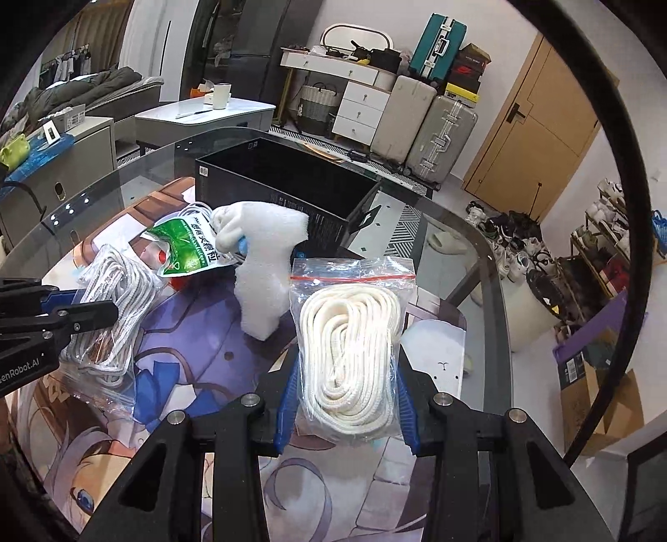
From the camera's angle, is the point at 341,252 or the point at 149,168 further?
the point at 149,168

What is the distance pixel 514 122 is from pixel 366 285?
2.456m

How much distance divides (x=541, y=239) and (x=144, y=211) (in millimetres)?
2601

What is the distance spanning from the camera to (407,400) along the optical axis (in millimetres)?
81

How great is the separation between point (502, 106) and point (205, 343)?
8.265 ft

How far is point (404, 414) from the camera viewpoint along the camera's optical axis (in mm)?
83

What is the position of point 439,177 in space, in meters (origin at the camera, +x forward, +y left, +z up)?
(1.727, -0.709, 0.851)

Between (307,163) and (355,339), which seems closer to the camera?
(355,339)

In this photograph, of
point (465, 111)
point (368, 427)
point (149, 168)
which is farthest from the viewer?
point (465, 111)

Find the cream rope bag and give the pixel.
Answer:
(350, 355)

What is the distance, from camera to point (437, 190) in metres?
1.790

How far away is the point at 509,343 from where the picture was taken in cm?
28.5

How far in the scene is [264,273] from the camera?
15.0 cm

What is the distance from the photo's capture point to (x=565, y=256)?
1.483 m

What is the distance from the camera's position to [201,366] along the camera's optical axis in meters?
0.158

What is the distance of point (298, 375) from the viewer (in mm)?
102

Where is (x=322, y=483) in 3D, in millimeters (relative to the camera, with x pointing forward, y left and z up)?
(132, 16, -127)

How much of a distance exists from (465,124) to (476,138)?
0.551 m
